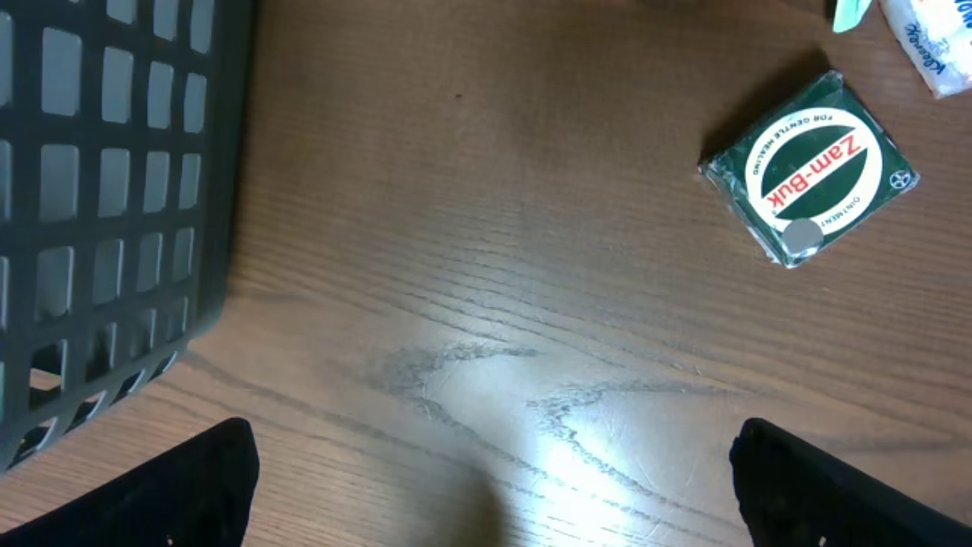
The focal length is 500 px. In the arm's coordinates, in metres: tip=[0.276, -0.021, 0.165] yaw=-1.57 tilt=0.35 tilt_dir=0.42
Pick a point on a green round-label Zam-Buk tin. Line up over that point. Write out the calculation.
Green round-label Zam-Buk tin: pixel (814, 169)
Spot straight below the gripper: (535, 291)
Error right in the picture: about 0.123 m
Error up in the picture: about 0.064 m
Picture right, in the arm's axes = (cos(yaw), sin(yaw)) = (cos(-1.57), sin(-1.57)) = (0.001, -1.000)
Picture up, in the arm's axes = (-sin(yaw), cos(yaw)) = (1.000, 0.001)
Move = error right * picture right + error up * picture up = 0.123 * (0.001, -1.000) + 0.064 * (1.000, 0.001) = (0.064, -0.123) m
New position = tip + move = (0.276, -0.021) + (0.064, -0.123) = (0.340, -0.144) m
Distance to move = sqrt(0.064^2 + (-0.123)^2) = 0.139 m
Lined up before moving (within 0.02 m)? 0.139 >= 0.02, so no
